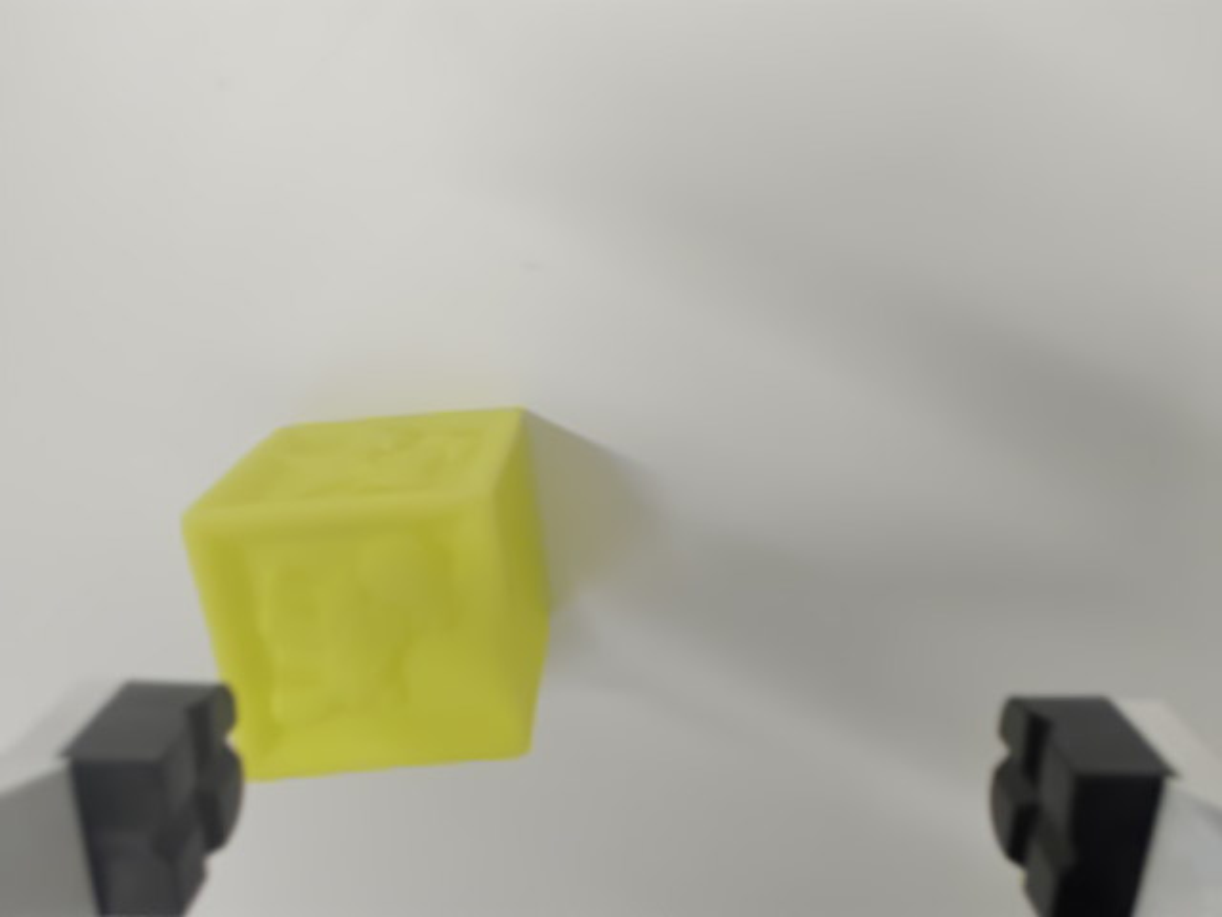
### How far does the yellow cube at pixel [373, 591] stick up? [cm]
~5.2 cm

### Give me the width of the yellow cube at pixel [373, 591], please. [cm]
~6.9 cm

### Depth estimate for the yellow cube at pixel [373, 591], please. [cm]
~17.5 cm

